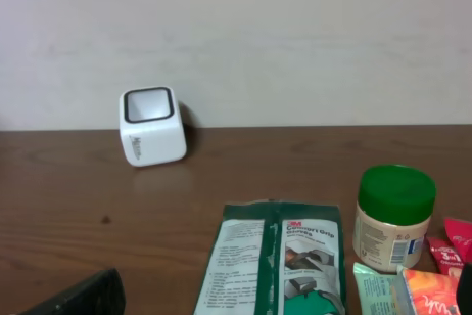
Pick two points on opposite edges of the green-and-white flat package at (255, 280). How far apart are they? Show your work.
Physical size ~ 12.9 cm
Opposite edges: (202, 280), (344, 280)
Apparent size = 344 - 202 = 142 px
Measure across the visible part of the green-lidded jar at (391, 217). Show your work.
Physical size ~ 6.1 cm
Opposite edges: (357, 211), (428, 225)
Apparent size = sqrt((428 - 357)**2 + (225 - 211)**2) = 72 px
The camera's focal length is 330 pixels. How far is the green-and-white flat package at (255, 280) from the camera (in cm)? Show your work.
Depth = focal length * physical size / apparent size = 330 * 12.9 / 142 = 30.0 cm
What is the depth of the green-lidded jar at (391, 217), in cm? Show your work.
Depth = focal length * physical size / apparent size = 330 * 6.1 / 72 = 28.0 cm
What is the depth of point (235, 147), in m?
0.552
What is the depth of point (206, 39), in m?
0.546
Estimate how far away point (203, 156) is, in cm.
52.6
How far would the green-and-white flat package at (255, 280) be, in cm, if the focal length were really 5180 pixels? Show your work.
Depth = focal length * physical size / apparent size = 5180 * 12.9 / 142 = 470.6 cm
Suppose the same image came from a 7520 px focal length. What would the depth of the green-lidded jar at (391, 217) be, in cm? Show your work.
Depth = focal length * physical size / apparent size = 7520 * 6.1 / 72 = 637.1 cm
